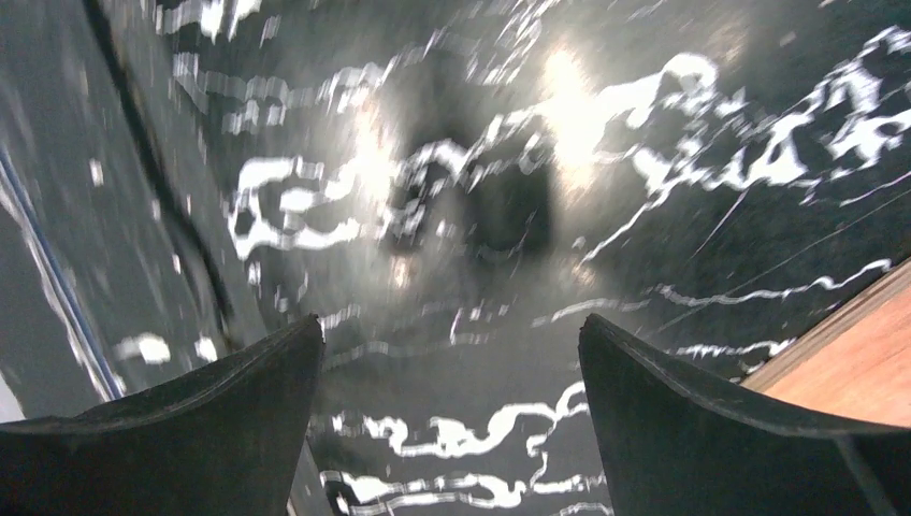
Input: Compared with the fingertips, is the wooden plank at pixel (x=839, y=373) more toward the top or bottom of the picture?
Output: The wooden plank at pixel (x=839, y=373) is closer to the bottom edge than the fingertips.
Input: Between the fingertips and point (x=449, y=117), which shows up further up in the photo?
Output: Point (x=449, y=117) is further up in the photo.
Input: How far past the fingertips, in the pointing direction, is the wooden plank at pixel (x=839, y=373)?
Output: 0.4 in more.
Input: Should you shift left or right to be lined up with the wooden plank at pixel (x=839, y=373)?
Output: It's right for the wooden plank at pixel (x=839, y=373).
